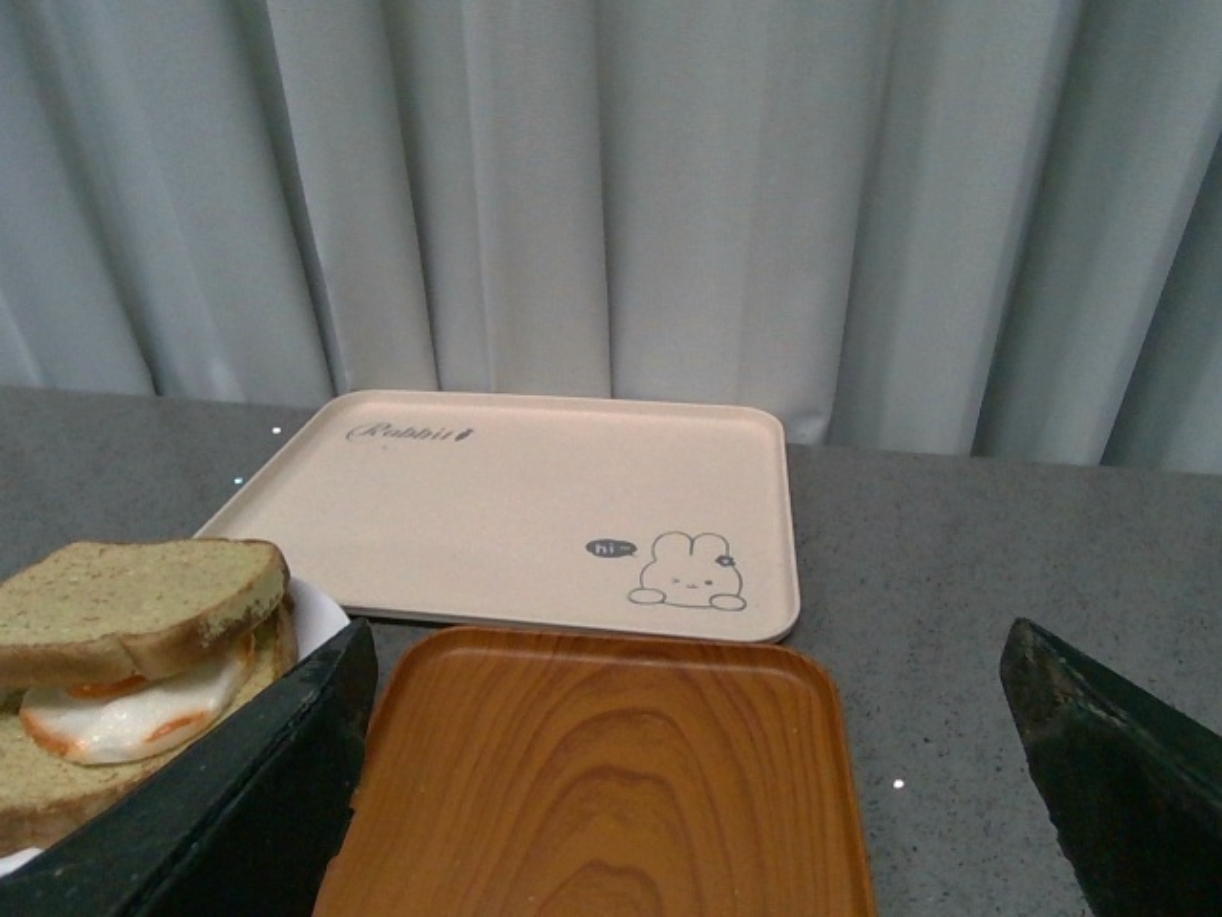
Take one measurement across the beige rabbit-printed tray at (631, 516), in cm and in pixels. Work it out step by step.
Actual span ≈ 37.6 cm
Edges: (238, 494), (790, 527)
Span in pixels = √((790 − 238)² + (527 − 494)²) = 553 px
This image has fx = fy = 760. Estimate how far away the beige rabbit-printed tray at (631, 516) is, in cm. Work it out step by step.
Distance = focal length × actual span ÷ span in pixels = 760 × 37.6 ÷ 553 = 51.7 cm
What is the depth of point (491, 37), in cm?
47.7
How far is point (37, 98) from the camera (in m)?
0.553
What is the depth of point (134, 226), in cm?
59.8
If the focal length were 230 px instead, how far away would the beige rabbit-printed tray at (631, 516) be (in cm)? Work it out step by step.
Distance = focal length × actual span ÷ span in pixels = 230 × 37.6 ÷ 553 = 15.6 cm
